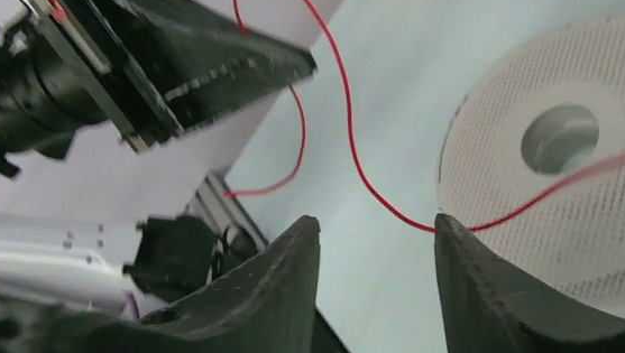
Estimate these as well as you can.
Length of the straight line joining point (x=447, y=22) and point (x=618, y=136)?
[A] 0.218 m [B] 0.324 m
B
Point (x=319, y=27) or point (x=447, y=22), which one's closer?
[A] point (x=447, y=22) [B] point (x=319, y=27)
A
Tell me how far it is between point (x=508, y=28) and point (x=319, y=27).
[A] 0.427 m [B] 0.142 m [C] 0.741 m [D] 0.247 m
A
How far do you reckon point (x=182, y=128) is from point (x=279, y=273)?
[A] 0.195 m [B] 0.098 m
A
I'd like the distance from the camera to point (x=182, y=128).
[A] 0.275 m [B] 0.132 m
A
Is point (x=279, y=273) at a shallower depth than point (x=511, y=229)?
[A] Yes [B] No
A
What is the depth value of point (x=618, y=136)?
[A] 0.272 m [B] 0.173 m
A
